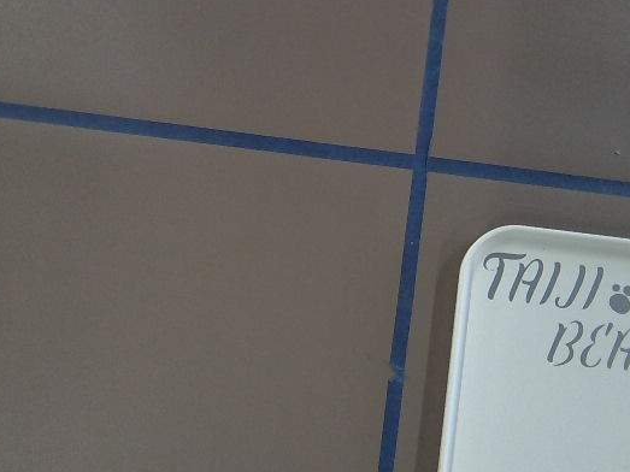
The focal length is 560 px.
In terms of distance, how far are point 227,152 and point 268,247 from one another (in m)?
0.066

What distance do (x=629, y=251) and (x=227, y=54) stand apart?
0.289 metres

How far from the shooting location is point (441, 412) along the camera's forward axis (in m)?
0.357

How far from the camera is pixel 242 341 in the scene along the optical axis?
1.165 ft

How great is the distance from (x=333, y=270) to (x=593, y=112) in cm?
19.9

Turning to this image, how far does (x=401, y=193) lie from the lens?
362 mm

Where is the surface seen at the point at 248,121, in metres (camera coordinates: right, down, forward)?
(-0.043, -0.074, 0.361)

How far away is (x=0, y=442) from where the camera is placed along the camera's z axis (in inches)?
13.68

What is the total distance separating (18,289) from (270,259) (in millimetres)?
160

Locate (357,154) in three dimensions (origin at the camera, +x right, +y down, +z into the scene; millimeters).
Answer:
(27, -52, 362)

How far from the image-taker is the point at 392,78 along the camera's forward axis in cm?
36.5

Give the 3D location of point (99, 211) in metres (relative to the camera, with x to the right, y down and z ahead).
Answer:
(-0.137, -0.016, 0.356)

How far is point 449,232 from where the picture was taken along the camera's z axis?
362 millimetres

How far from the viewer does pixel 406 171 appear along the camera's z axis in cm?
36.3

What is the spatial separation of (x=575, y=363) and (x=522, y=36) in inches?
8.45

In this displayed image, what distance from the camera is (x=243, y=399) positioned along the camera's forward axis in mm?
354

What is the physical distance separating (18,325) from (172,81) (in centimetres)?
18.3

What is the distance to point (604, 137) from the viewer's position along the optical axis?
368 mm
